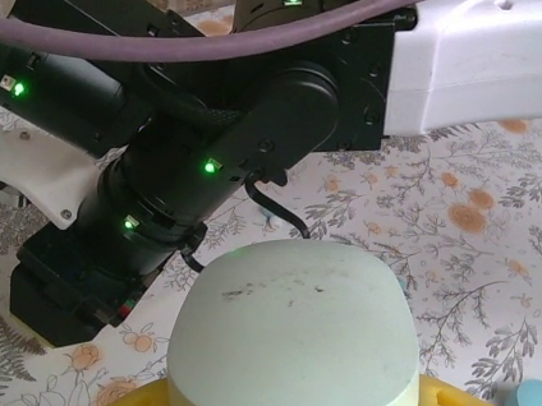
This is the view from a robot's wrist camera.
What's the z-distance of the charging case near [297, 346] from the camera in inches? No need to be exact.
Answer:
3 inches
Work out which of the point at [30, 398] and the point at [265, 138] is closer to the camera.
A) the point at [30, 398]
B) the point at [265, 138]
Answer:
B) the point at [265, 138]
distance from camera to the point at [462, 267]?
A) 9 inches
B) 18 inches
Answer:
B) 18 inches
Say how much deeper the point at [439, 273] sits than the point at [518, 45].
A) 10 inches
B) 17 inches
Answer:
A) 10 inches
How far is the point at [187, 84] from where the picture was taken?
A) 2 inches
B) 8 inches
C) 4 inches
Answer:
B) 8 inches
